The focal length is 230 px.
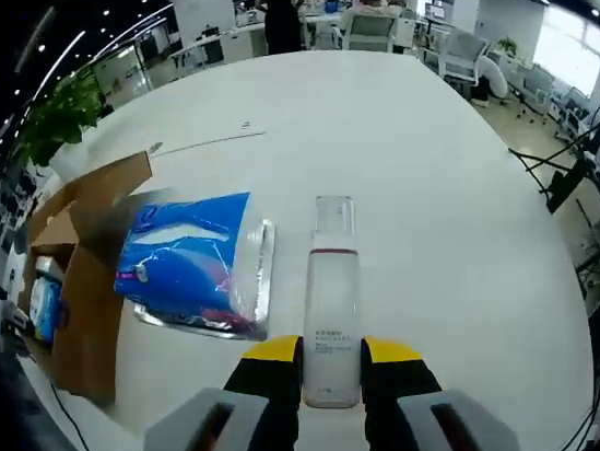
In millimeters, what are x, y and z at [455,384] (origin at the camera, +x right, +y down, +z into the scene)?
(124, 132, 123)

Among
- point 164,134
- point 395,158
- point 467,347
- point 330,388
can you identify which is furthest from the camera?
point 164,134

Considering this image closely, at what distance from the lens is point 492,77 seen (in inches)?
61.35

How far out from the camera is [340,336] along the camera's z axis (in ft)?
0.305

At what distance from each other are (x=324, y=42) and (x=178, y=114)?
2493mm

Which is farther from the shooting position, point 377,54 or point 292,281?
point 377,54

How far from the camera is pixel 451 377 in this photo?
0.421ft

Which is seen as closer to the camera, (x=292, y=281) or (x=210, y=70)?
(x=292, y=281)

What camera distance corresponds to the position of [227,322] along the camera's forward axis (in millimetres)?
168

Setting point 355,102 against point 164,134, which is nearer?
point 355,102

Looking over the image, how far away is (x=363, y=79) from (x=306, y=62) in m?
0.233

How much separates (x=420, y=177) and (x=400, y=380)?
24.9cm

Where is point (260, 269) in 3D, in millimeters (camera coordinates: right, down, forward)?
(-36, 40, 206)

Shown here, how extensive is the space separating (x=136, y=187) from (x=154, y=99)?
0.696 meters

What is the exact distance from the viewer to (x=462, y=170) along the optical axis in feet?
0.843

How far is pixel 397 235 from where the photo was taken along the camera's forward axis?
0.213 m

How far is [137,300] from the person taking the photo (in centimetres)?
16.7

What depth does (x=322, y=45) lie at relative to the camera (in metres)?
2.096

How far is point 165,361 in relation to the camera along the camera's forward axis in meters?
0.166

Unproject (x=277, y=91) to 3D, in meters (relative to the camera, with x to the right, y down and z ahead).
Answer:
(-0.058, -0.296, 0.448)

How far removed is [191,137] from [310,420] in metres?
0.453

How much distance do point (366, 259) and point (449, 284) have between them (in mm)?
84

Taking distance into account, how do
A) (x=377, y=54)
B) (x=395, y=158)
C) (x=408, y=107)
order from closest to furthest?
(x=395, y=158) < (x=408, y=107) < (x=377, y=54)
